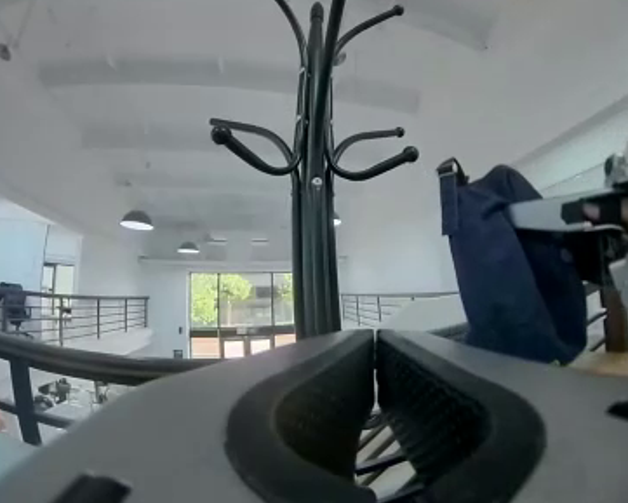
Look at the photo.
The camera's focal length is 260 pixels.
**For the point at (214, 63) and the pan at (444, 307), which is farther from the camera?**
not in this picture

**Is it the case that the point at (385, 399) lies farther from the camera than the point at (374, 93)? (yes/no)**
no

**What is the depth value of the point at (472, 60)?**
2.29 m

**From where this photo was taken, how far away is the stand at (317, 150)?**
0.36 m

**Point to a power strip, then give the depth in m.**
not in frame

